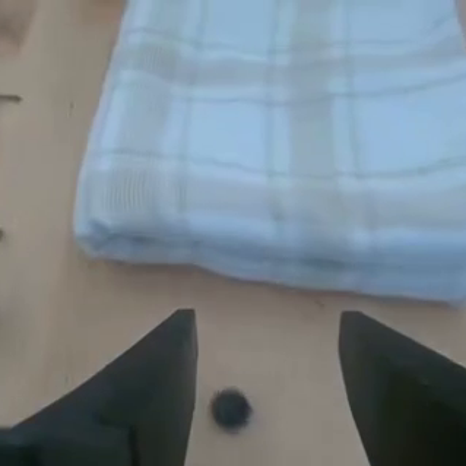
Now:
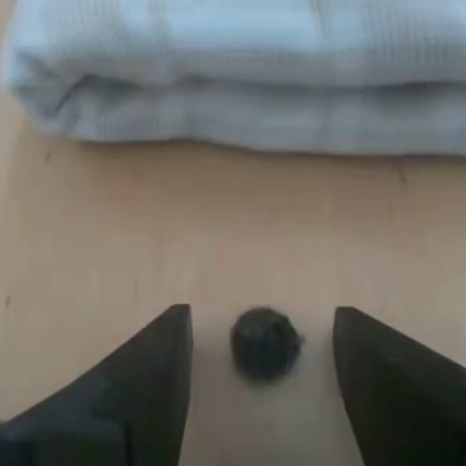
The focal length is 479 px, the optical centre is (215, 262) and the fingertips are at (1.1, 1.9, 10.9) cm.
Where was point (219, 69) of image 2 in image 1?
[215, 242]
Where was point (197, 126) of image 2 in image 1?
[196, 260]
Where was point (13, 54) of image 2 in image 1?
[85, 221]
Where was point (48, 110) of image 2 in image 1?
[97, 245]
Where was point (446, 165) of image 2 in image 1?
[349, 295]
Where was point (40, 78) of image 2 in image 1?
[99, 233]
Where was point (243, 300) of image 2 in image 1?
[219, 380]
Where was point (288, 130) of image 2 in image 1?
[254, 270]
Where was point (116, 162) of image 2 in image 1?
[137, 274]
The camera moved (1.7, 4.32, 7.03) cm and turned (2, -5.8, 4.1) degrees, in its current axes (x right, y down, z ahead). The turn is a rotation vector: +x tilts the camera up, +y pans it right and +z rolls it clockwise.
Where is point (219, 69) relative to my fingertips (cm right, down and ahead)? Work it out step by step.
Same point in image 1: (215, 242)
Lens distortion: small
Without the rotation = (215, 242) rotated by (-2, 5.8, -4.1) degrees = (263, 257)
Disparity in y = 257 − 69 = 188 px
Pixels from centre = 257 − 262 = -5 px
Depth = (focal length × move down − pixels from centre × move ahead) ÷ disparity = (479 × 4.32 − (-5) × 7.03) ÷ 188 = (2069.28 − (-35.15)) ÷ 188 = 2104.43 ÷ 188 = 11.2 cm
Right of the camera = (x − centre x) × depth ÷ focal length = (219 − 215) × 11.2 ÷ 479 = 0.1 cm
Down from the camera = (y − centre y) × depth ÷ focal length = (69 − 262) × 11.2 ÷ 479 = -4.5 cm
Offset = (right, down, depth) − fingertips = (0.1, -4.5, 11.2) − (1.1, 1.9, 10.9) = (-1.0, -6.4, 0.3) cm
Between the fingers? no
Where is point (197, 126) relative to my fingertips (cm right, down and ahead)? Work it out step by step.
Same point in image 1: (196, 260)
Lens distortion: small
Without the rotation = (196, 260) rotated by (-2, 5.8, -4.1) degrees = (245, 276)
Disparity in y = 276 − 126 = 150 px
Pixels from centre = 276 − 262 = 14 px
Depth = (focal length × move down − pixels from centre × move ahead) ÷ disparity = (479 × 4.32 − 14 × 7.03) ÷ 150 = (2069.28 − 98.42) ÷ 150 = 1970.86 ÷ 150 = 13.1 cm
Right of the camera = (x − centre x) × depth ÷ focal length = (197 − 215) × 13.1 ÷ 479 = -0.5 cm
Down from the camera = (y − centre y) × depth ÷ focal length = (126 − 262) × 13.1 ÷ 479 = -3.7 cm
Offset = (right, down, depth) − fingertips = (-0.5, -3.7, 13.1) − (1.1, 1.9, 10.9) = (-1.6, -5.6, 2.2) cm
Between the fingers? no
